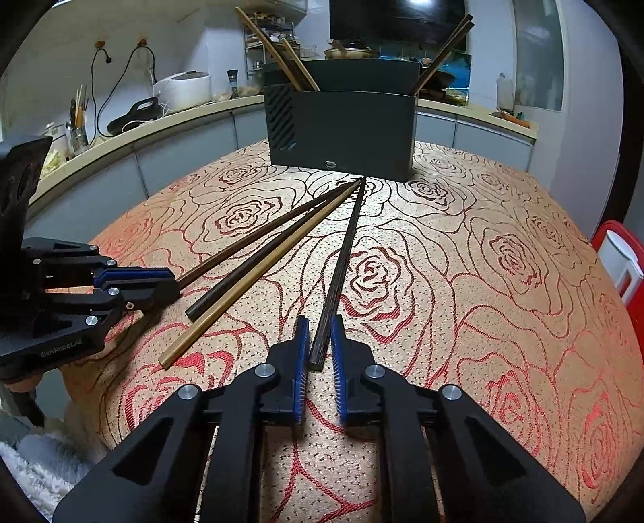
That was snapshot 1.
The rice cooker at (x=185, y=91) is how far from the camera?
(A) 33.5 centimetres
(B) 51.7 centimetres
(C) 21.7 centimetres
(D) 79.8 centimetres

D

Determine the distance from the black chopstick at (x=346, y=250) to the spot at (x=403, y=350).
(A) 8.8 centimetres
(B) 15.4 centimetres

A

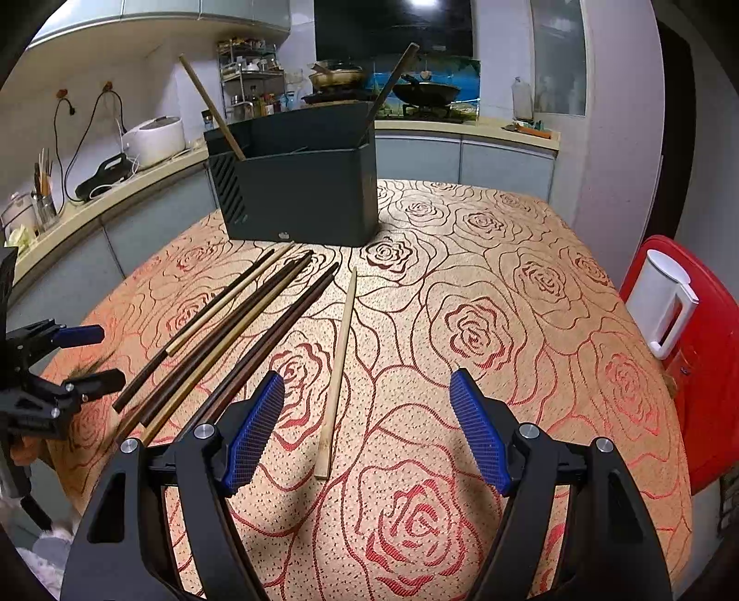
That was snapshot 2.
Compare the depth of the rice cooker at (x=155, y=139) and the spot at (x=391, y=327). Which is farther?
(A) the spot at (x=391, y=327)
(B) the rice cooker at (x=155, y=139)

B

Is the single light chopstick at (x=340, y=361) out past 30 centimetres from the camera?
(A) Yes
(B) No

B

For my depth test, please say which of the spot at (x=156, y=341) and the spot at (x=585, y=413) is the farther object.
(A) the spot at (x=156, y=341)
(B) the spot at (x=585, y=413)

A

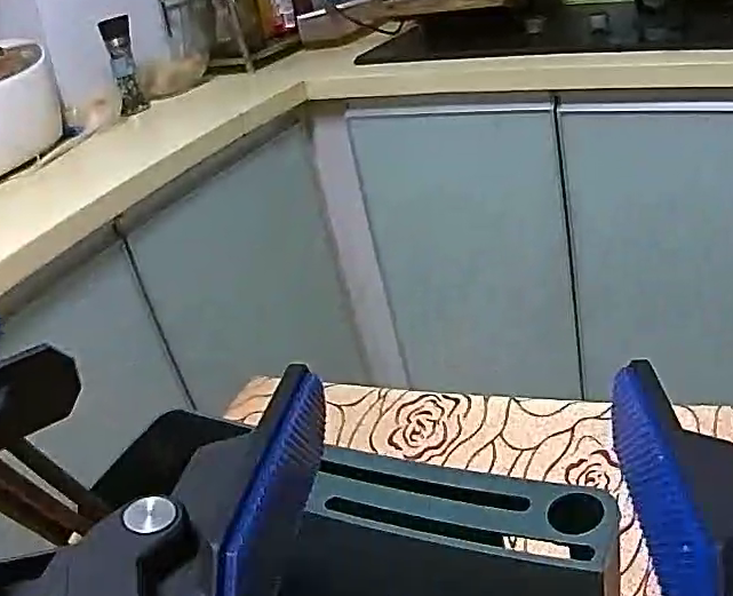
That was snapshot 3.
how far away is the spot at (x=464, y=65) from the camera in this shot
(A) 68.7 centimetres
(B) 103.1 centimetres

B

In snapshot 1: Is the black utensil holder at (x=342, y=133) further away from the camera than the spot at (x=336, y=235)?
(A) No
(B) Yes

B

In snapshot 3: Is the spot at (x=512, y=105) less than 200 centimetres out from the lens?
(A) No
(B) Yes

B

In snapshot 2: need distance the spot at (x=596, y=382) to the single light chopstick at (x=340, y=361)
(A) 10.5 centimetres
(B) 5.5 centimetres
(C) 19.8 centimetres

C

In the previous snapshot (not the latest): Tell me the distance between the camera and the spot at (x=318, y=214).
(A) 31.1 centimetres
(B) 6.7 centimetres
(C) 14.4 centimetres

A

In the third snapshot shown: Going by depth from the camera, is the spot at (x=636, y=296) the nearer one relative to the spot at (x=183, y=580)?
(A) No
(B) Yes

A

